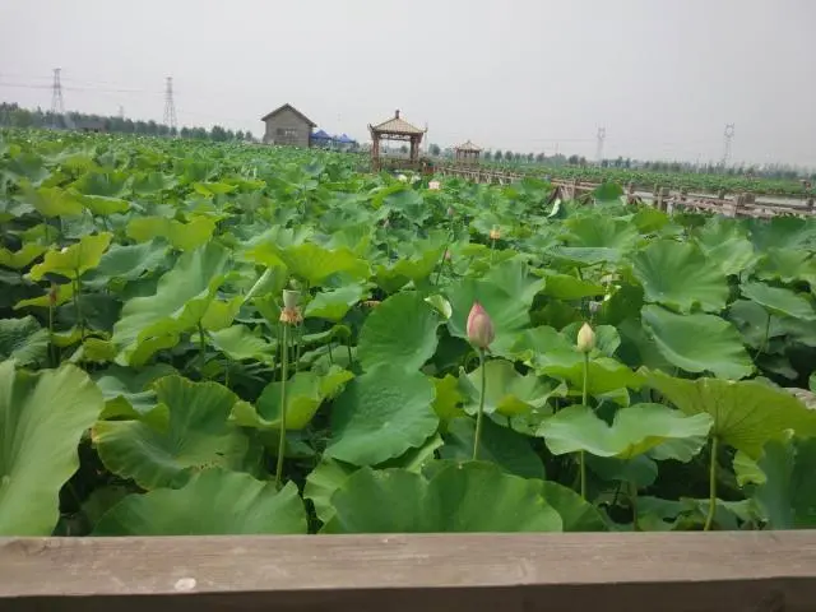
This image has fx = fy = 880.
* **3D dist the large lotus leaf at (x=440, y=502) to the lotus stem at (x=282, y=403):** 0.4 meters
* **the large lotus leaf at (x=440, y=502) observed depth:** 2.0 meters
